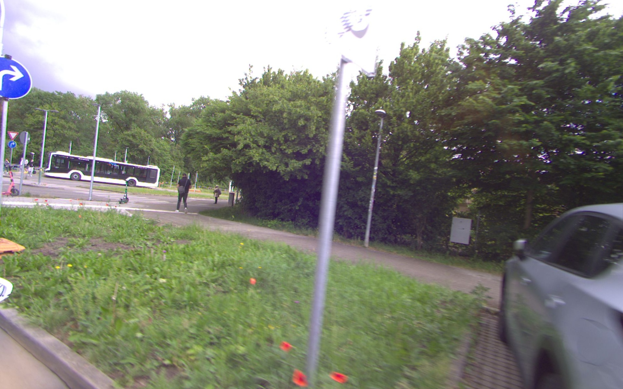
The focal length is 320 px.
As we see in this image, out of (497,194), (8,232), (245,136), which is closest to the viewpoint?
(8,232)

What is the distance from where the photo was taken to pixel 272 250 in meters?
6.56

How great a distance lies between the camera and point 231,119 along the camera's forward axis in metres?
13.9

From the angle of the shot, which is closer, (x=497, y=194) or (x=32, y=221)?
(x=32, y=221)

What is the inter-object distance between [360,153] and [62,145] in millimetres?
84143

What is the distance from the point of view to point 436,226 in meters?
11.1

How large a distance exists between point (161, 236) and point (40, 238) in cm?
208

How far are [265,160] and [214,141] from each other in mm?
5946

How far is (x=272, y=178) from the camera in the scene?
44.9 ft

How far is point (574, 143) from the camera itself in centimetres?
716

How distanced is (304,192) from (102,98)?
283 ft

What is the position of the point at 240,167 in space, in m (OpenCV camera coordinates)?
(-2.74, -1.32, 12.11)

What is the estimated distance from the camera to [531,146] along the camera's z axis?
22.9 feet

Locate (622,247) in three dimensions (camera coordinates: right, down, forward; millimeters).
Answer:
(1621, 223, 1676)

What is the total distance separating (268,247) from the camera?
6719mm

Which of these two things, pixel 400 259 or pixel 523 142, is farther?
pixel 400 259

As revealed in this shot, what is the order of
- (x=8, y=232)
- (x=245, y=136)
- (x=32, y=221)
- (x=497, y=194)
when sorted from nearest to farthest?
(x=8, y=232) < (x=32, y=221) < (x=245, y=136) < (x=497, y=194)

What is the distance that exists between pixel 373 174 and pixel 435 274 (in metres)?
4.30

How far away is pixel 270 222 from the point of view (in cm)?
1267

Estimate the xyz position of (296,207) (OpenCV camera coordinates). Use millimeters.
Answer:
(-647, 151, 12550)

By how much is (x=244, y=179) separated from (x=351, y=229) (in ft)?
22.8

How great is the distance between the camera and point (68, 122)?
7435cm

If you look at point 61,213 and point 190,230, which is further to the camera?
point 61,213
